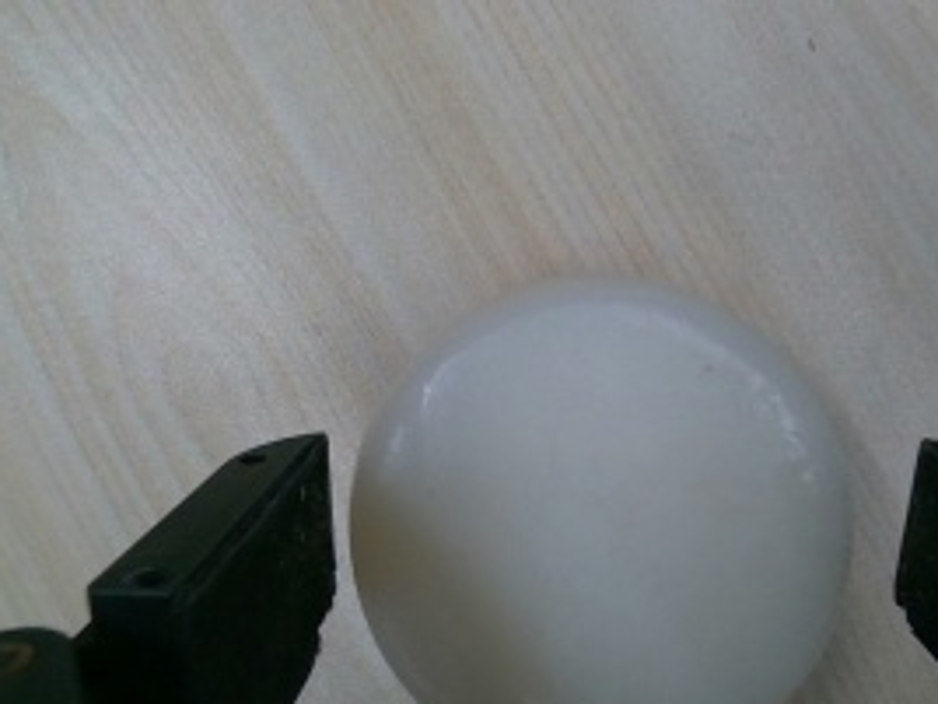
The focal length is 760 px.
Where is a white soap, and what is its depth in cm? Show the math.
Position in the image: (600, 516)
Endpoints: (351, 528), (848, 528)
Apparent span = 848 − 351 = 497 px
Physical span ≈ 6.3 cm
Depth = focal length × physical span / apparent span = 760 × 6.3 / 497 = 9.6 cm
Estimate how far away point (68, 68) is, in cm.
12.5
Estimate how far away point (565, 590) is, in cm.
9.2
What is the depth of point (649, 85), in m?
0.12
